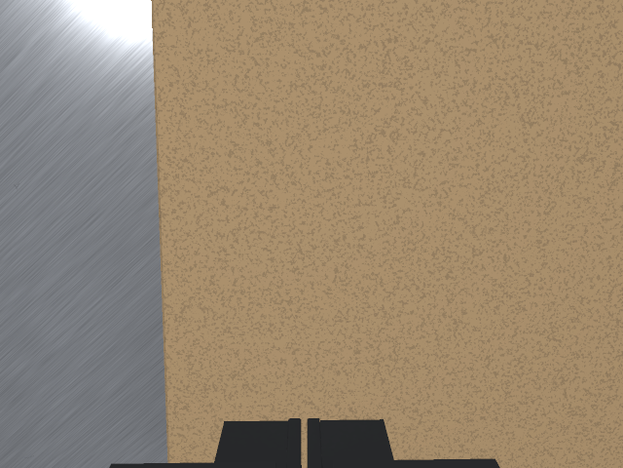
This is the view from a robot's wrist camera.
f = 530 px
Question: Is the distance from the camera to the spot at pixel (612, 331) greater than the distance to the spot at pixel (37, 432)? Answer yes or no.
Answer: No

Question: The box @ (394, 222) — depth?
Answer: 145 mm

Question: I'd like the distance from the camera to the spot at pixel (402, 247).
Answer: 146 mm

Question: the spot at pixel (330, 1) vs the spot at pixel (444, 452), which is further away
Answer: The spot at pixel (444, 452)

Question: Q: distance between the box @ (394, 222) and the spot at pixel (444, 452)?
Answer: 73 mm

Question: In this picture, how far from the camera is the spot at pixel (486, 202)?
Answer: 144 mm

Question: What distance is the spot at pixel (247, 345) from the camera at?
Answer: 152 mm

